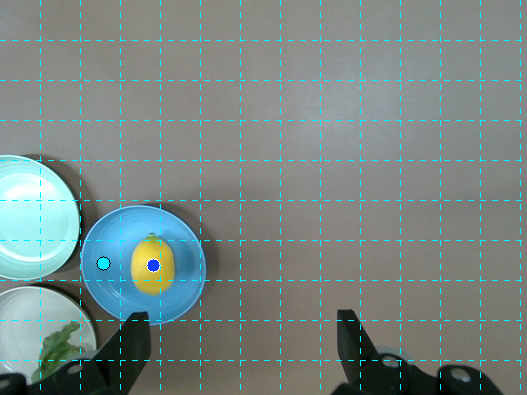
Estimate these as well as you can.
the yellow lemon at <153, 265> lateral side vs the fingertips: Left
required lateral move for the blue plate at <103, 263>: Left
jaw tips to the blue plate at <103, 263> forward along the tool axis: 13 inches
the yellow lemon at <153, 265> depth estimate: 18 inches
